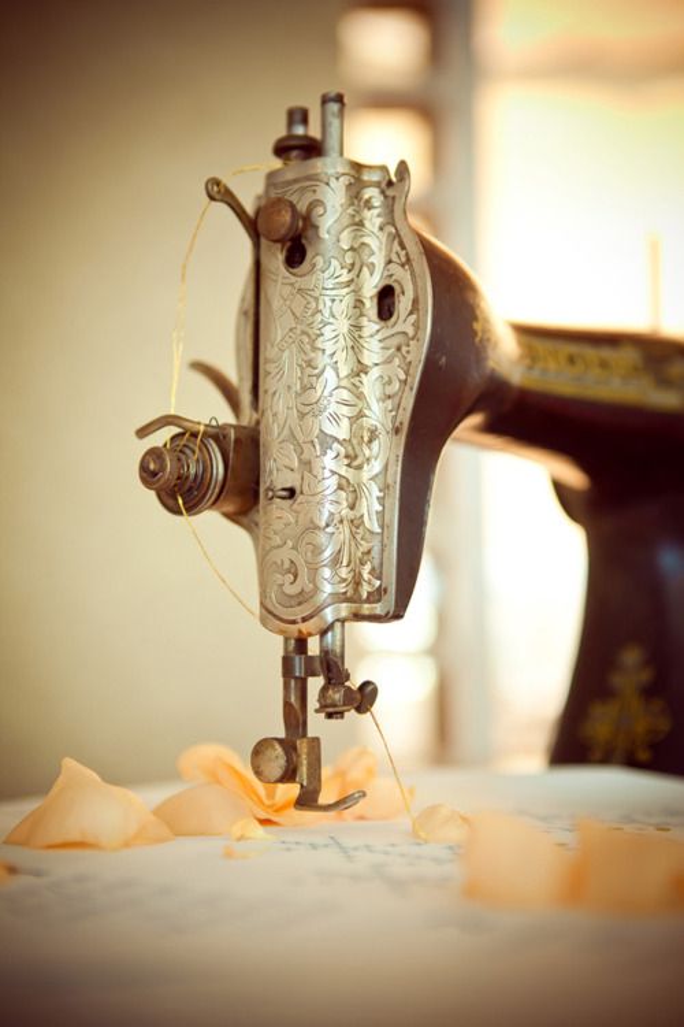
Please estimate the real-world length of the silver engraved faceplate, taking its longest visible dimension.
0.111 m.
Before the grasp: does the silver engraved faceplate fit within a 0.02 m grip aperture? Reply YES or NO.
NO.
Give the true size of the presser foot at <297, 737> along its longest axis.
0.044 m.
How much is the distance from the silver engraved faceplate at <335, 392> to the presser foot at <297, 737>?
0.082 m.
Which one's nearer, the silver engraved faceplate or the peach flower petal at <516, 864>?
The peach flower petal.
